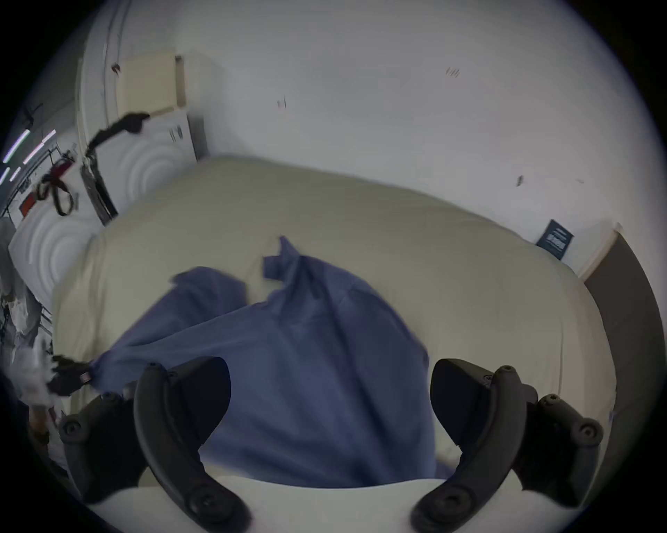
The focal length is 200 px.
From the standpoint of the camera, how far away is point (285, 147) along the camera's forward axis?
0.78 metres

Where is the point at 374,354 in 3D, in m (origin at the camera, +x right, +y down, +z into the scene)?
(0.048, 0.103, 0.215)

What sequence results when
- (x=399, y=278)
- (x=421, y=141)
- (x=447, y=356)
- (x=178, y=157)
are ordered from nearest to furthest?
(x=447, y=356) < (x=399, y=278) < (x=421, y=141) < (x=178, y=157)

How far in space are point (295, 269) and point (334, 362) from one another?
15.4 centimetres

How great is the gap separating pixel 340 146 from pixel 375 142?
0.14 m

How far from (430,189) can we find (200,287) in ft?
2.48

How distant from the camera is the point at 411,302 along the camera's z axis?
30.6 centimetres

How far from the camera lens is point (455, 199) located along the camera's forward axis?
0.62m

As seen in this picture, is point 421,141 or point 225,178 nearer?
point 421,141

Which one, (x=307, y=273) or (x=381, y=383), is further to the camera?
(x=307, y=273)

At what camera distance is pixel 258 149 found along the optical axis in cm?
83.3

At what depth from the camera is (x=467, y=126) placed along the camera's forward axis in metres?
0.44

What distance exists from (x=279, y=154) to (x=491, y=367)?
1039mm

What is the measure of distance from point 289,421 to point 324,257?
0.884ft

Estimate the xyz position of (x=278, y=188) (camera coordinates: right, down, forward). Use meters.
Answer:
(-0.169, -0.241, 0.561)

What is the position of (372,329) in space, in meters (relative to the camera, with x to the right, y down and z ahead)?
(0.049, 0.079, 0.239)

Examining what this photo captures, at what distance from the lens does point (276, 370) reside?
20.5 centimetres

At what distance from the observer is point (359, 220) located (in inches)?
18.01

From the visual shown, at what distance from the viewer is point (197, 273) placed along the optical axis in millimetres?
307

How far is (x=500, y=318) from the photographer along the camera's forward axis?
11.15 inches

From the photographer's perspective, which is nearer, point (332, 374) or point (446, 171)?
point (332, 374)

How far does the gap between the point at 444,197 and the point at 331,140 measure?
19.15 inches

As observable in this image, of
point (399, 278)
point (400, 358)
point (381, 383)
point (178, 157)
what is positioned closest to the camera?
point (381, 383)
